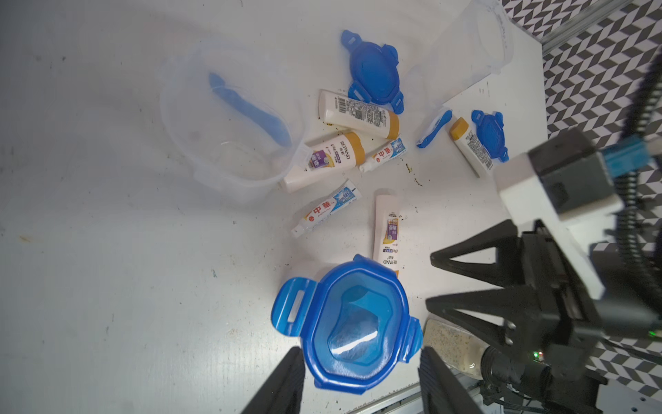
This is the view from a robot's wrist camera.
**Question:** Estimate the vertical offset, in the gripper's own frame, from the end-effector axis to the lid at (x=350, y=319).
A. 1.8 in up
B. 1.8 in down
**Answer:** B.

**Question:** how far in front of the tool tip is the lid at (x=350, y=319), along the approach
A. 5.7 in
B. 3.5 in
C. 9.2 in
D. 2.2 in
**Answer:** D.

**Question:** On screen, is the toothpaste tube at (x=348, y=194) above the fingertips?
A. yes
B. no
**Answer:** A.

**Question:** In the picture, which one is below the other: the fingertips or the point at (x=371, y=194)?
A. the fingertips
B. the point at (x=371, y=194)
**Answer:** A.

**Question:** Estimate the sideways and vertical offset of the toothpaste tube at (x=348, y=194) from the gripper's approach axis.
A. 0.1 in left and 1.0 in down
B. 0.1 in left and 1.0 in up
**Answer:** A.

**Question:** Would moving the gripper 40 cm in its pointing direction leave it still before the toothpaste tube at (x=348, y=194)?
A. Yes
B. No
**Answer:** B.

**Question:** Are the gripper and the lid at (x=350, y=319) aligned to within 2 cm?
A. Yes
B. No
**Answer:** B.

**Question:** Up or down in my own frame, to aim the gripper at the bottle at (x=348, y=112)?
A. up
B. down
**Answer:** A.

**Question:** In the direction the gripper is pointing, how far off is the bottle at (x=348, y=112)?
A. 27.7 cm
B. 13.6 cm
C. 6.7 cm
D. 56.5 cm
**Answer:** A.

